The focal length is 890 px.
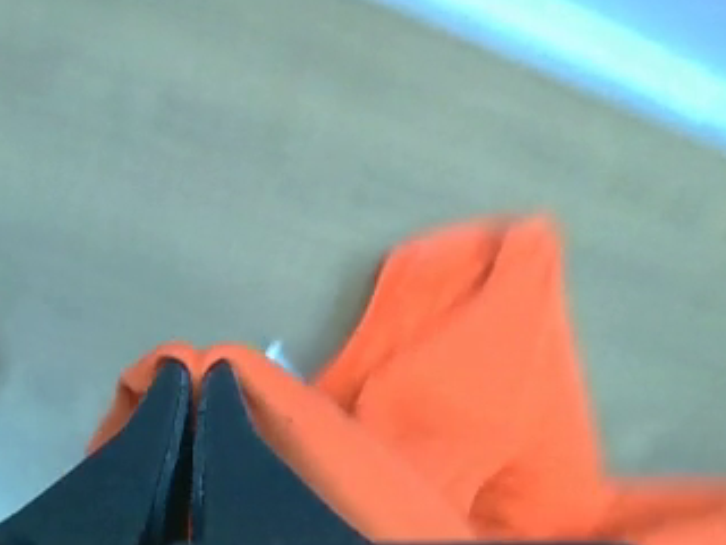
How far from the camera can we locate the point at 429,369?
458mm

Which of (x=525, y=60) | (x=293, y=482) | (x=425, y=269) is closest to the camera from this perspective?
(x=293, y=482)

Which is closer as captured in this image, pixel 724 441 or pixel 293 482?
pixel 293 482

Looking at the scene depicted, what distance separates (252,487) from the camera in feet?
0.294

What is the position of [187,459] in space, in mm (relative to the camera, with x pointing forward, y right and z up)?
(102, -21, -22)

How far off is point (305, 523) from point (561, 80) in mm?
547

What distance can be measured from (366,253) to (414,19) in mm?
166

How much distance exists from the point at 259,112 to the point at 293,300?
0.111m

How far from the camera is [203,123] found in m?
0.479

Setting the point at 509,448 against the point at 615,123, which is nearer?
the point at 509,448

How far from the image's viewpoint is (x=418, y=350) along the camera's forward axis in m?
0.457

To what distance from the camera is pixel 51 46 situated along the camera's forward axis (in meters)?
0.460

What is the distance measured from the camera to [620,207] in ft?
1.875

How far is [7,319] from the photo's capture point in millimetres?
403

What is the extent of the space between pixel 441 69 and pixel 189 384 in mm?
458

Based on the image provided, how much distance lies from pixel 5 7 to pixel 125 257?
0.156 metres

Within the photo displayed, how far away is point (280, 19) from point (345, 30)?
1.64 inches

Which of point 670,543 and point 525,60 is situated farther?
point 525,60

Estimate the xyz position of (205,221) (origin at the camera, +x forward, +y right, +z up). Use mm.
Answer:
(460, -83, 27)

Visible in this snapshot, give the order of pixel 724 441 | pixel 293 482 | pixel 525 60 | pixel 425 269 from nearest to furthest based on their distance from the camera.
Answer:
pixel 293 482
pixel 425 269
pixel 724 441
pixel 525 60

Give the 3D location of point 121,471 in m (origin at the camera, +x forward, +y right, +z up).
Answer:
(0.092, -0.026, -0.021)

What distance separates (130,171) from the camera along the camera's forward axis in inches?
17.84

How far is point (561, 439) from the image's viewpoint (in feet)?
1.622
